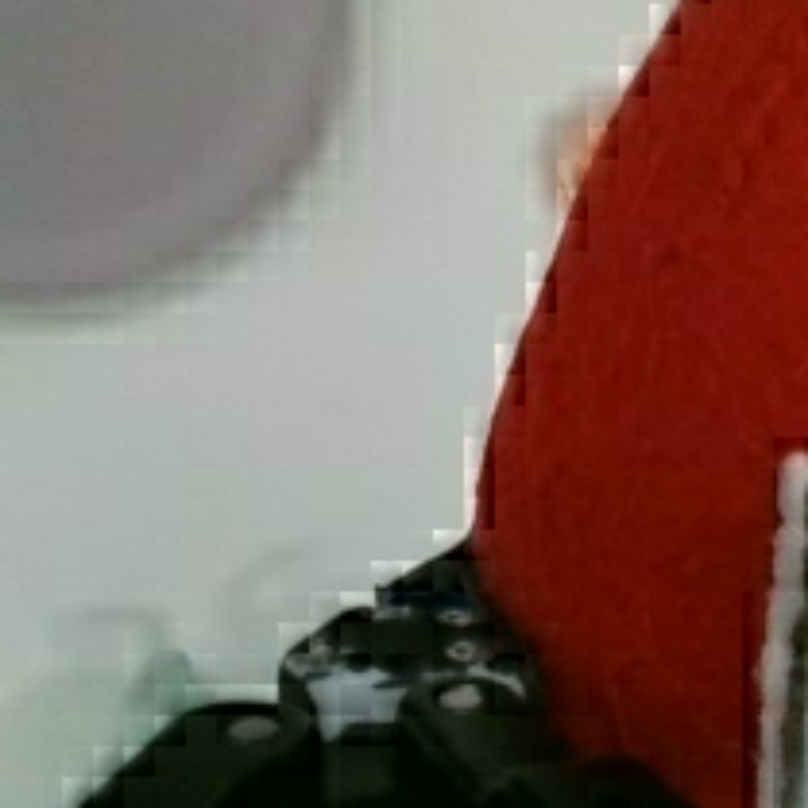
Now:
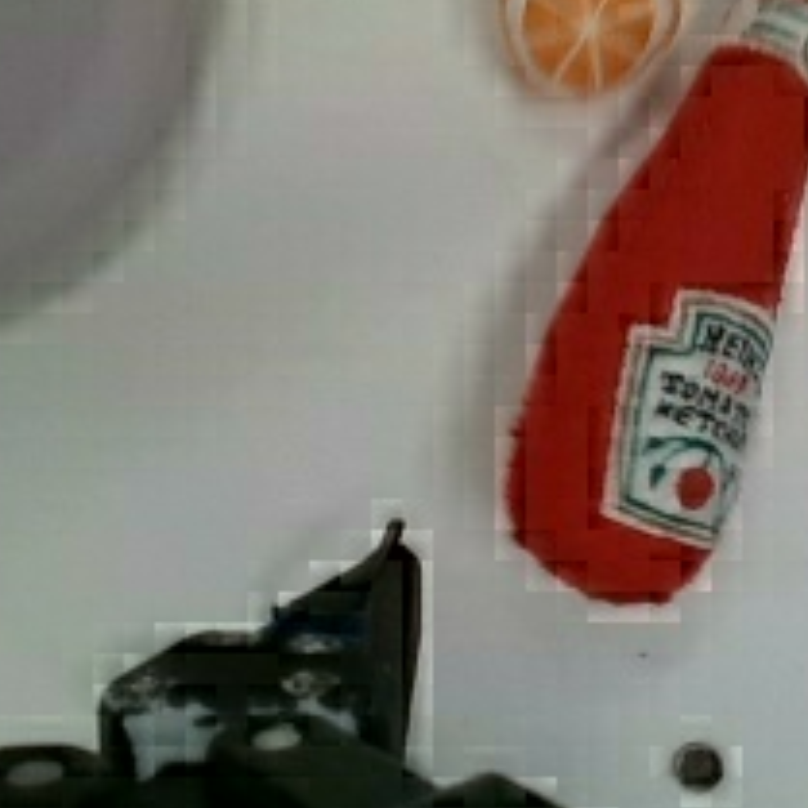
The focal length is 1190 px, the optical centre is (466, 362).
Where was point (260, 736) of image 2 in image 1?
on the gripper
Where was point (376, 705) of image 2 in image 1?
on the gripper
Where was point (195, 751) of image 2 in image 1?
on the gripper
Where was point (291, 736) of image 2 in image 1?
on the gripper
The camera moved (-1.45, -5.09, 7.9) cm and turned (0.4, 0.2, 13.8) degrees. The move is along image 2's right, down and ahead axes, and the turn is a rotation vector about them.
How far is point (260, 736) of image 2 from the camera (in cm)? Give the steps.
Match in image 1: it moves with the camera, so can't triangulate
Estimated depth ≈ 10.3 cm
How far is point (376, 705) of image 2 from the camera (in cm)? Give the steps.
Match in image 1: it moves with the camera, so can't triangulate
Estimated depth ≈ 11.4 cm
